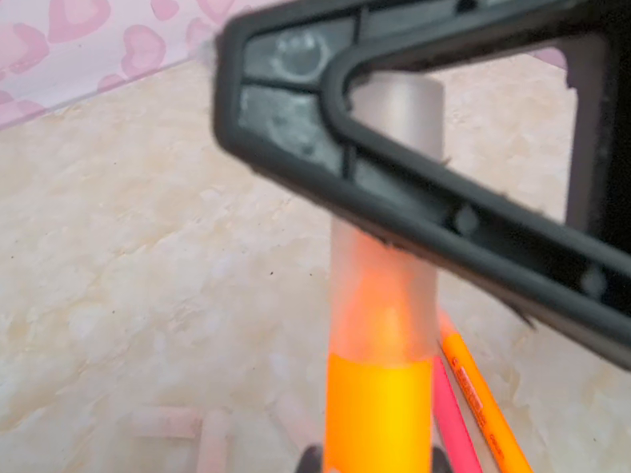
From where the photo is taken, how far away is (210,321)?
0.394m

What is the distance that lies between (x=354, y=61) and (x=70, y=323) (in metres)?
0.377

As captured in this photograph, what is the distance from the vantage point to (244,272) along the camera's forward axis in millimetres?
424

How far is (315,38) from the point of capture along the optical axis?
6.8cm

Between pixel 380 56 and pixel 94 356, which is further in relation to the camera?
pixel 94 356

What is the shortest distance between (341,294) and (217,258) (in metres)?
0.365

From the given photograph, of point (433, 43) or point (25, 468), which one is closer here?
point (433, 43)

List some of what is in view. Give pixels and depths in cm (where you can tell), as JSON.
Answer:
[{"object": "cap", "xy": [382, 288], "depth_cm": 7.4}, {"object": "orange pen", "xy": [374, 420], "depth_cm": 7.4}, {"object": "pink pen", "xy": [462, 456]}]

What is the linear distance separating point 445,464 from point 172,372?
0.307 meters

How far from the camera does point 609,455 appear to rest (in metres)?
0.321

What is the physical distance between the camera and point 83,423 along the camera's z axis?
1.137 feet

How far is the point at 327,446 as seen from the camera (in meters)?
0.079

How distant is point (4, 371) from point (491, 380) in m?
0.310

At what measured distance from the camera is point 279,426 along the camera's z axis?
0.341 m

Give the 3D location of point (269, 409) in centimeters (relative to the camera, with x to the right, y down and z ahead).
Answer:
(-2.6, 9.7, 34.8)

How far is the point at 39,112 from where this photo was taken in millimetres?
594

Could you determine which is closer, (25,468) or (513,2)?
(513,2)

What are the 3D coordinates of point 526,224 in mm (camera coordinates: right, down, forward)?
(26, -2, 64)
